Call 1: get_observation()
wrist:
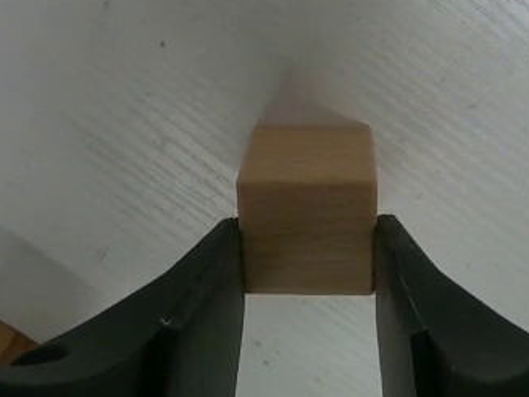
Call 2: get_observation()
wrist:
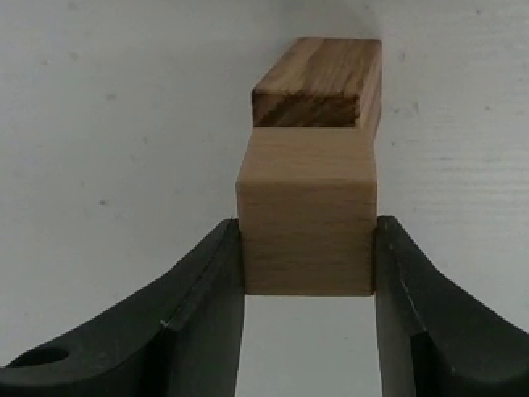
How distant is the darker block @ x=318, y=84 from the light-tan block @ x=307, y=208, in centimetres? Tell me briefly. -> About 4.6 centimetres, straight-line.
